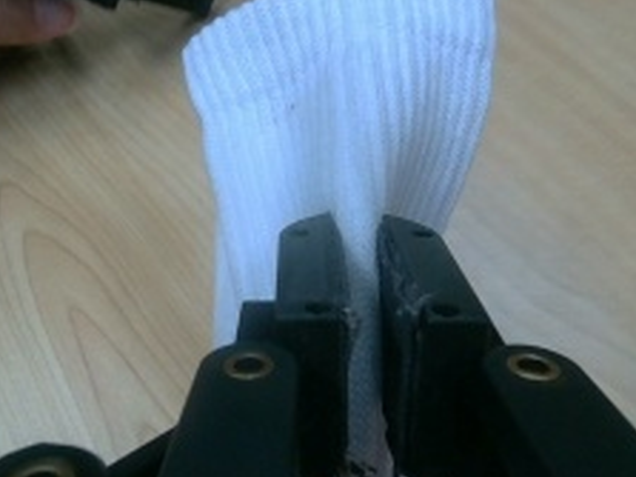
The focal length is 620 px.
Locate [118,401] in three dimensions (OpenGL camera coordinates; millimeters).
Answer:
(-62, -50, -189)

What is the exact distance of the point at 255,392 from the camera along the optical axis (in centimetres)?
6.6

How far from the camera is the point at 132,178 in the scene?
23.4 centimetres

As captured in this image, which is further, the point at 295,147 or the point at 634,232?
the point at 634,232

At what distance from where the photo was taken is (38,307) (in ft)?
0.684

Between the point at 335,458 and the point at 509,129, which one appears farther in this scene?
the point at 509,129

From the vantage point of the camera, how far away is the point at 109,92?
0.259m

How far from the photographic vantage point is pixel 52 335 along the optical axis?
20.2 cm

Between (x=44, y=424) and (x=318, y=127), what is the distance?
0.135m

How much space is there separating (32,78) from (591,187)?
23.1cm

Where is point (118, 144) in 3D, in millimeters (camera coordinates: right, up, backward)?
(-80, 37, -244)

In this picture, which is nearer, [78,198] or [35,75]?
[78,198]

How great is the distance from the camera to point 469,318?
0.076 metres

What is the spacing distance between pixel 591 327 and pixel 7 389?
18.4 centimetres

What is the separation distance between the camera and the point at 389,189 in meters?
0.113

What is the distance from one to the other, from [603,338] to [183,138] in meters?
0.164

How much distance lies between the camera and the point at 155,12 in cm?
28.4

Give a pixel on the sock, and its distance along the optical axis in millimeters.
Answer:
[352, 84], 112 millimeters
